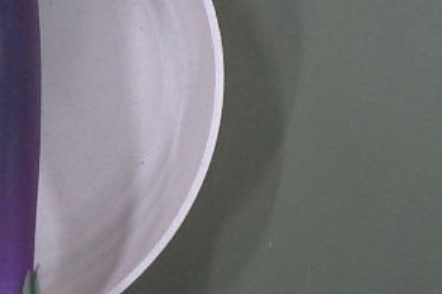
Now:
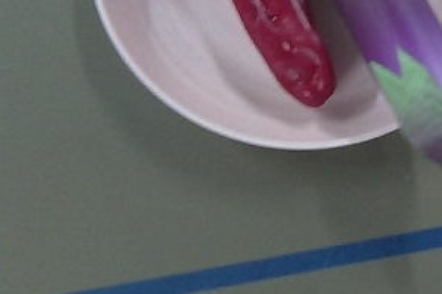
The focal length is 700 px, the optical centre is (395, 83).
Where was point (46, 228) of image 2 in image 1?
out of view
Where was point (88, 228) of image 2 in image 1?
out of view
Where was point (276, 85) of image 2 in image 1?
out of view
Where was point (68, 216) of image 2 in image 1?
out of view
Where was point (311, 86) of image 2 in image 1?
out of view
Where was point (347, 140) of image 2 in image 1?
out of view
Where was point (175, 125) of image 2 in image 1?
out of view
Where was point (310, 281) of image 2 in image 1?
out of view
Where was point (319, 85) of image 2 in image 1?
out of view
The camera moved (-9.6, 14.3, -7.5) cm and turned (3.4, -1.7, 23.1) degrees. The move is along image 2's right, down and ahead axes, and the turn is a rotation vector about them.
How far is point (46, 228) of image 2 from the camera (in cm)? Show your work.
Match in image 1: out of view, so can't triangulate
Depth by eye ~ 33.3 cm
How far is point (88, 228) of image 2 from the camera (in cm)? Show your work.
Match in image 1: out of view, so can't triangulate
Depth by eye ~ 33.4 cm
